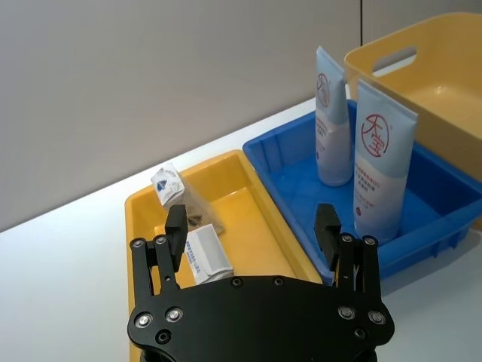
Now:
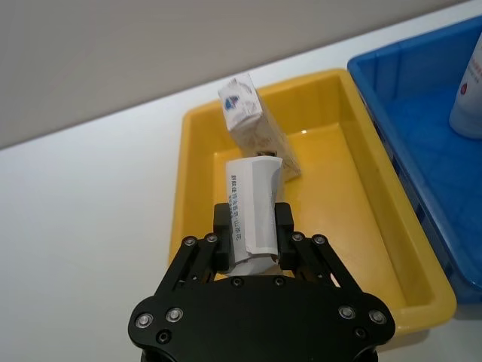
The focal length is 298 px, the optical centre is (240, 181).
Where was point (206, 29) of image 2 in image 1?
[137, 129]
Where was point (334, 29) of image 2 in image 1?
[236, 119]
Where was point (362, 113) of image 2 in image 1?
[255, 179]
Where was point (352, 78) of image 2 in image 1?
[246, 156]
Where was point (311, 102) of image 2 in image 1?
[223, 176]
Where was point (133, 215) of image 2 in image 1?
[86, 290]
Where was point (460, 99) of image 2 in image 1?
[318, 162]
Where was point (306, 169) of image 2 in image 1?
[227, 225]
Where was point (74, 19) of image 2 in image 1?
[24, 133]
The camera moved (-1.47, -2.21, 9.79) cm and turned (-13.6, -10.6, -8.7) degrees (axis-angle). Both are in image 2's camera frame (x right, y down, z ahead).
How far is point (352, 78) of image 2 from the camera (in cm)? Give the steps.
Match in image 1: (246, 156)
Lens distortion: small
Without the rotation = (246, 156) rotated by (13.6, 10.6, 8.7) degrees = (313, 86)
Parallax in x = 313 − 352 = -39 px
Pixels from centre = 313 − 240 = 73 px
Depth = (focal length × move right − pixels from centre × move ahead) ÷ parallax = (298 × (-1.47) − 73 × 9.79) ÷ (-39) = (-438.06 − 714.67) ÷ (-39) = -1152.73 ÷ (-39) = 29.6 cm
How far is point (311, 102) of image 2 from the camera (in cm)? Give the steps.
Match in image 1: (223, 176)
Lens distortion: small
Without the rotation = (223, 176) rotated by (13.6, 10.6, 8.7) degrees = (285, 105)
Parallax in x = 285 − 311 = -26 px
Pixels from centre = 285 − 240 = 45 px
Depth = (focal length × move right − pixels from centre × move ahead) ÷ parallax = (298 × (-1.47) − 45 × 9.79) ÷ (-26) = (-438.06 − 440.55) ÷ (-26) = -878.61 ÷ (-26) = 33.8 cm
